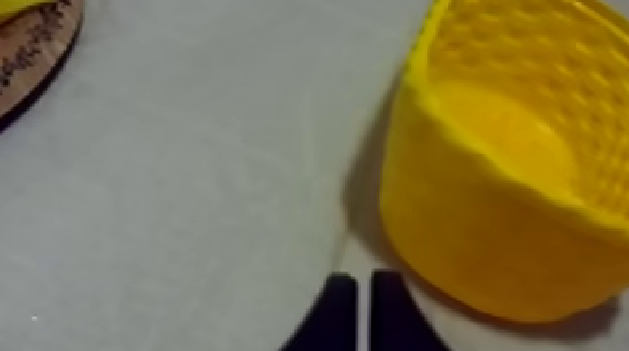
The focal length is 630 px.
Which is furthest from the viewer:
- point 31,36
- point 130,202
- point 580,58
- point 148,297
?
point 580,58

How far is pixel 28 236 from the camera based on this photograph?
0.284 m

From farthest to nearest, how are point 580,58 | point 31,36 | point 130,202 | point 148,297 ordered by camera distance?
point 580,58
point 31,36
point 130,202
point 148,297

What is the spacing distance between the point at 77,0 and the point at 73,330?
22.7 centimetres

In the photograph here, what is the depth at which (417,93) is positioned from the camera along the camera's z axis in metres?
0.252

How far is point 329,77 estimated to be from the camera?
0.417 metres

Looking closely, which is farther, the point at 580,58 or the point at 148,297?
the point at 580,58

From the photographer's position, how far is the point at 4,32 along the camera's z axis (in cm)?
35.2

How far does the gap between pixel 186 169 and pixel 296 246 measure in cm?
7.4

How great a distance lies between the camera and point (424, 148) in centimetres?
26.0

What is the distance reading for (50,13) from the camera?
37.0 cm

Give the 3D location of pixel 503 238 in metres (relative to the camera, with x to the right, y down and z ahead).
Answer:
(0.082, 0.028, 0.263)

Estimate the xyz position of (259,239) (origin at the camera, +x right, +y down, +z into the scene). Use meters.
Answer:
(-0.029, 0.033, 0.319)

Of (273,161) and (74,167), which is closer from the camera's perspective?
(74,167)

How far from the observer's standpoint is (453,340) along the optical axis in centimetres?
30.7

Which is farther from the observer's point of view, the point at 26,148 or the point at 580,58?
the point at 580,58

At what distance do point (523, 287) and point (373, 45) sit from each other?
0.763ft

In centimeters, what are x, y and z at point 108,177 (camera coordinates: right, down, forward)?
(-11.0, 0.1, 32.0)

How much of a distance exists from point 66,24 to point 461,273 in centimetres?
27.9

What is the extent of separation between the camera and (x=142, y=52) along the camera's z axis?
38.9cm

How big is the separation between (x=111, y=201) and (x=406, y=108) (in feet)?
0.520

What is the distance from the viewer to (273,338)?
28.5 cm

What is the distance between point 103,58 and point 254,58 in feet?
0.331
